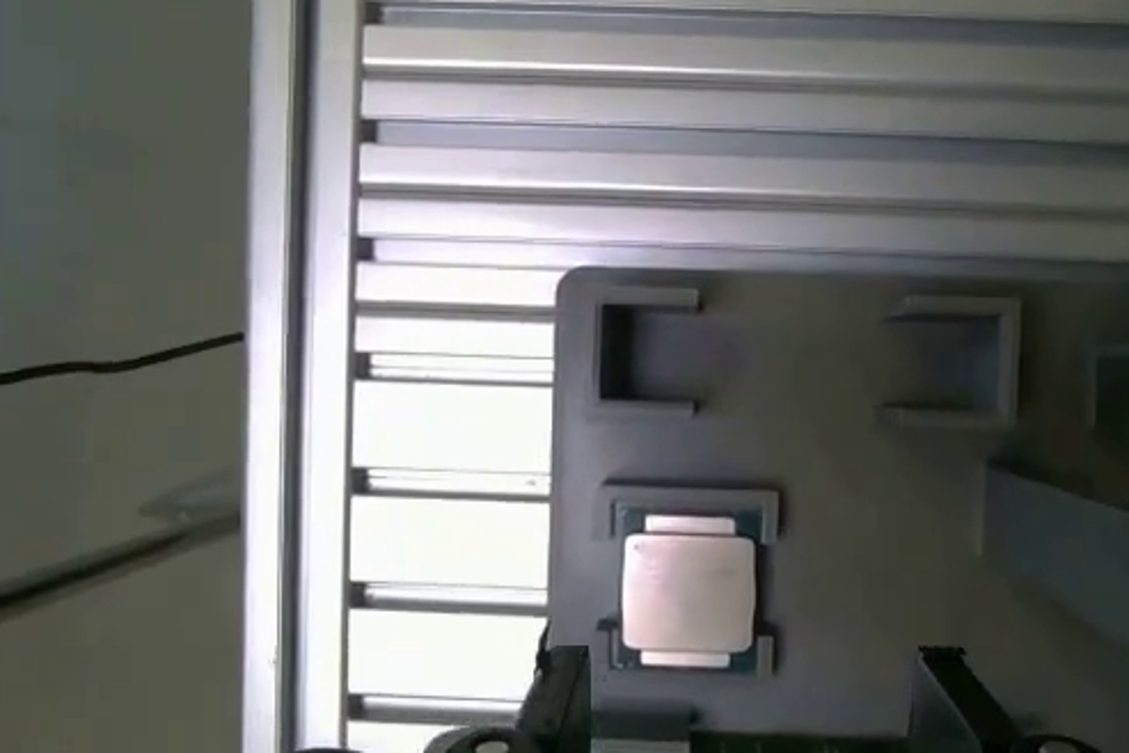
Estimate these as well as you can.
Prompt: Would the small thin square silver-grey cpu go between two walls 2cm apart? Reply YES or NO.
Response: NO

